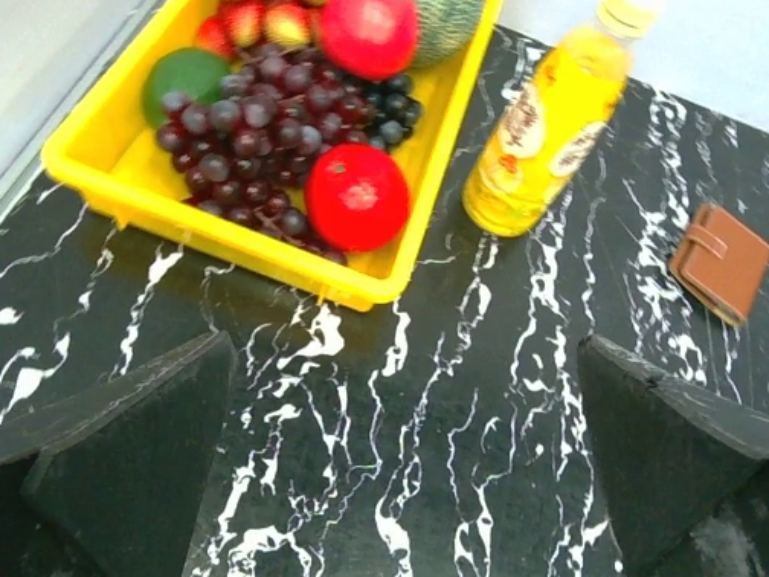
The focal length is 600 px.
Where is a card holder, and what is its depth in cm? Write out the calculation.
Pixel: (720, 260)
Endpoints: (683, 235), (759, 289)
Size in pixels = sqrt((759 - 683)^2 + (289 - 235)^2) = 93 px
True size: about 8.4 cm
Distance from the camera = focal length * true size / size in pixels = 600 * 8.4 / 93 = 54.2 cm
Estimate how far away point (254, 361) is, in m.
0.406
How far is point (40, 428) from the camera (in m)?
0.082
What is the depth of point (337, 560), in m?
0.360
